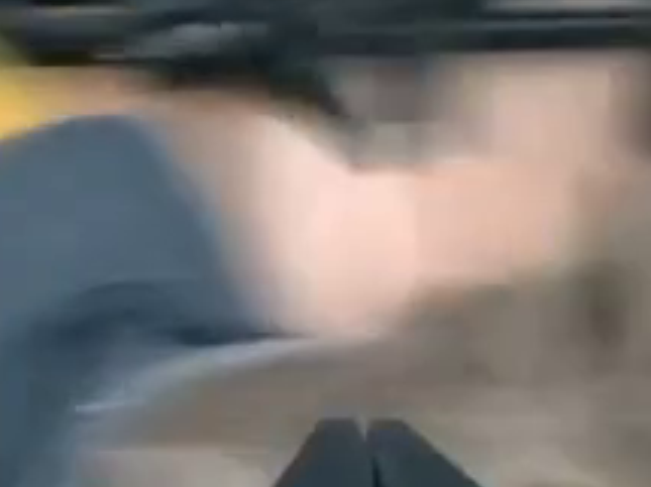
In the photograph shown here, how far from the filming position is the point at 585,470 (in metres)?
0.507

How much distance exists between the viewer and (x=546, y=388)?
0.526 metres

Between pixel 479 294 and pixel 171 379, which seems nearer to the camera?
pixel 171 379

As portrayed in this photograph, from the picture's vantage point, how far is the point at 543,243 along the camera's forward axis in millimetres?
592

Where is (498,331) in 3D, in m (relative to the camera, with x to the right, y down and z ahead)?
(0.089, 0.046, 0.518)

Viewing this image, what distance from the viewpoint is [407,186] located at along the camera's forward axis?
0.607 meters

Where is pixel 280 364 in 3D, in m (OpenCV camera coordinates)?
(-0.021, 0.055, 0.444)

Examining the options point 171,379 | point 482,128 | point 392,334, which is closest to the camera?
point 171,379

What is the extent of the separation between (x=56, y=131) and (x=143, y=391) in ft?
0.504

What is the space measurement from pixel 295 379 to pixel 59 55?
0.293 m

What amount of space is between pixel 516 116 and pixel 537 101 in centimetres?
2.1

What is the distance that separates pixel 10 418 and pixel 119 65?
26.7 centimetres

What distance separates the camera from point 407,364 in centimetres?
48.5

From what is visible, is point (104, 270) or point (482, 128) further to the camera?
point (482, 128)

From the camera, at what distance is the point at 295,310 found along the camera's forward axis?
546 millimetres

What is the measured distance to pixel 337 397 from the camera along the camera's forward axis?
458 mm

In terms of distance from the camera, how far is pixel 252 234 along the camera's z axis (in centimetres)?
57.3

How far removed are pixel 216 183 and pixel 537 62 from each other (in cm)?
23.9

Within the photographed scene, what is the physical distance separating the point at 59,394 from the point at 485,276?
9.96 inches

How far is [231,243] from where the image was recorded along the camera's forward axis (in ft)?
1.809

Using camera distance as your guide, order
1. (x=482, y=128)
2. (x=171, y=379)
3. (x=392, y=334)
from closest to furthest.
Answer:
1. (x=171, y=379)
2. (x=392, y=334)
3. (x=482, y=128)

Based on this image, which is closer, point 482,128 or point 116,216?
point 116,216

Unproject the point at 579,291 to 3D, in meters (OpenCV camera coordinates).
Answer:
(0.135, 0.027, 0.535)
